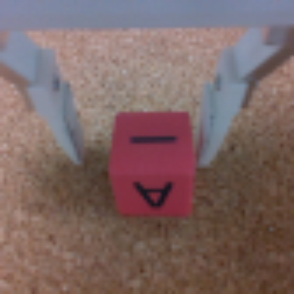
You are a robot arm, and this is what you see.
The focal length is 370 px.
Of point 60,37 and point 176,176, point 176,176 is higher.
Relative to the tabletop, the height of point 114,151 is 4 cm.
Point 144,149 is 4 cm above the tabletop.
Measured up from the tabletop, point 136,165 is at 4 cm.
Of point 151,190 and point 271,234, point 151,190 is higher.
